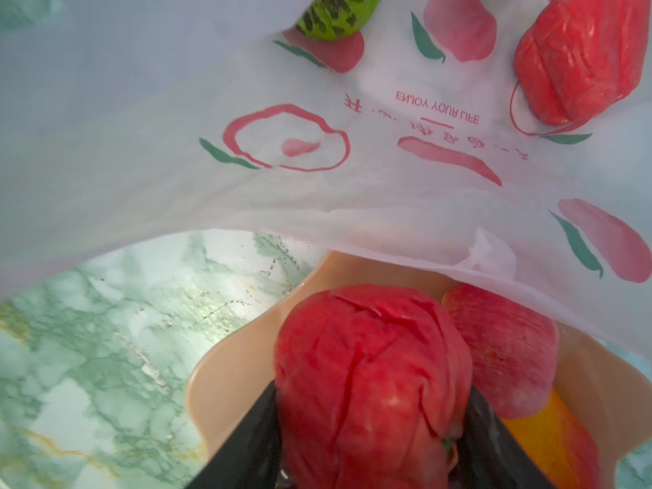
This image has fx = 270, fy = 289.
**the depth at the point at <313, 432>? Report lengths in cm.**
6.8 centimeters

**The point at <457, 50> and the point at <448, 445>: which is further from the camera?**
the point at <457, 50>

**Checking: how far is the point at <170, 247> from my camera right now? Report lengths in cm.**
19.8 centimeters

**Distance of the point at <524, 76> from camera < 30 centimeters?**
yes

